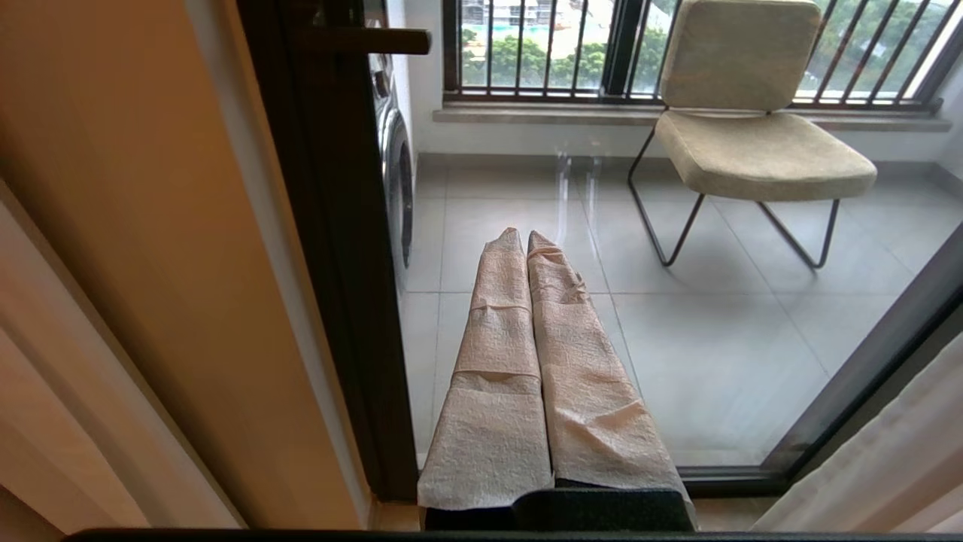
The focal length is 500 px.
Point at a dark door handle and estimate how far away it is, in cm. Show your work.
Location: (376, 39)
Edge pixels: (294, 38), (432, 42)
Size in the image = sqrt((432 - 294)**2 + (42 - 38)**2) = 138 px
True size ~ 11.5 cm
Distance = focal length * true size / size in the image = 500 * 11.5 / 138 = 41.7 cm
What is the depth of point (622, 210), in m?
1.873
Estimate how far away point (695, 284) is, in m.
1.617
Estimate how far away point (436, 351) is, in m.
1.412
